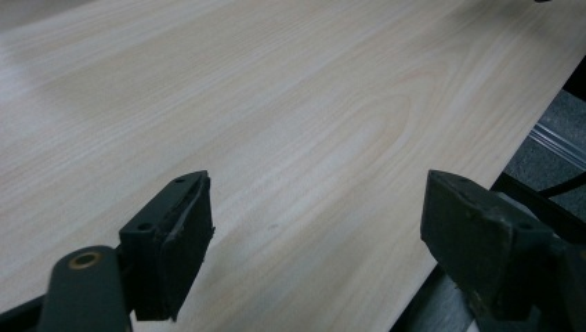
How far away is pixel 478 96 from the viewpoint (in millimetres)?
180

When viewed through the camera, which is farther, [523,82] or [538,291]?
[523,82]

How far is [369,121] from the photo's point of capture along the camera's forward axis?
0.528ft

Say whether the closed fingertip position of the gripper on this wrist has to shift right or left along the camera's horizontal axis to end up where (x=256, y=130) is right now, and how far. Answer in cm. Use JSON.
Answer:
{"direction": "left", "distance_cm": 2.8}

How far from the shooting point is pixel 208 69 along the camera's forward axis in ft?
0.548

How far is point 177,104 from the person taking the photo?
0.153m

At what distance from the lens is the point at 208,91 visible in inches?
6.27

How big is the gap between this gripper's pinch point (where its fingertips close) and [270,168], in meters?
0.035

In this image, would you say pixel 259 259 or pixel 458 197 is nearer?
pixel 458 197

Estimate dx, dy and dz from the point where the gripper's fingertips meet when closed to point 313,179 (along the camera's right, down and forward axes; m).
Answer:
(0.000, -0.001, 0.027)

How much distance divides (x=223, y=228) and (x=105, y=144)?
0.227 feet

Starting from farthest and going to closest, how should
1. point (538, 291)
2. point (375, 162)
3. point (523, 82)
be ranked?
point (523, 82)
point (375, 162)
point (538, 291)

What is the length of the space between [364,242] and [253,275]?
0.048 m

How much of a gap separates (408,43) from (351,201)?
0.125m

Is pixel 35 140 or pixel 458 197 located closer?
pixel 458 197

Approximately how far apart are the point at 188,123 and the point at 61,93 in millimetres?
66

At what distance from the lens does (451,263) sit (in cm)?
8.0

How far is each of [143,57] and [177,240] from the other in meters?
0.137

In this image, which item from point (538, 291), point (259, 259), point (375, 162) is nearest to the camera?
point (538, 291)

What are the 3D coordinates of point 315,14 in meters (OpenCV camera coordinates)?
(0.015, -0.103, 0.202)

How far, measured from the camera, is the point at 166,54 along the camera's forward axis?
0.555 feet

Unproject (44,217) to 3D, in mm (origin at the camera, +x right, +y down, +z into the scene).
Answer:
(-99, 21, 119)

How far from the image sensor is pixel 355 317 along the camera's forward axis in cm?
11.3

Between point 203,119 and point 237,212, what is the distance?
53mm

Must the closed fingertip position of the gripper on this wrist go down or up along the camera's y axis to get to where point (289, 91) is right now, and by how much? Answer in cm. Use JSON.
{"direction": "up", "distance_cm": 4.8}

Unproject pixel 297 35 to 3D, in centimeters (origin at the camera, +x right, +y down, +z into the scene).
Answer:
(0.3, -8.3, 19.0)

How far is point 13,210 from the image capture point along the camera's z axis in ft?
0.391
